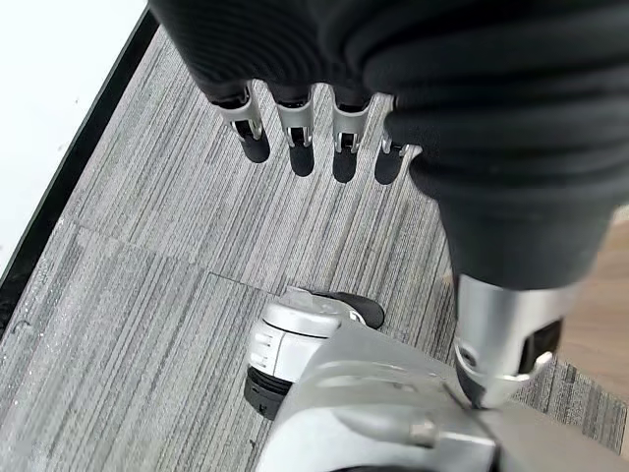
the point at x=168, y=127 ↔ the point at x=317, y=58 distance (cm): 72.3
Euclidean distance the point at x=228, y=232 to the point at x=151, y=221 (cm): 15.9
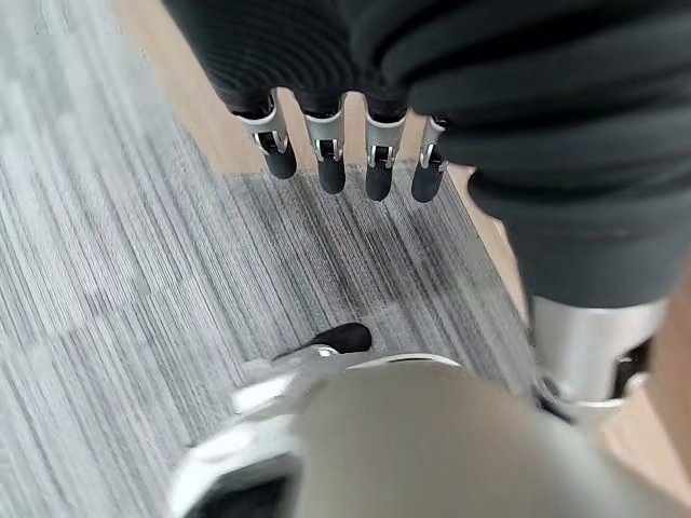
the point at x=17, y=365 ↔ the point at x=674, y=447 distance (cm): 109.1
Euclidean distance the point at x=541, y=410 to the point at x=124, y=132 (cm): 74.7
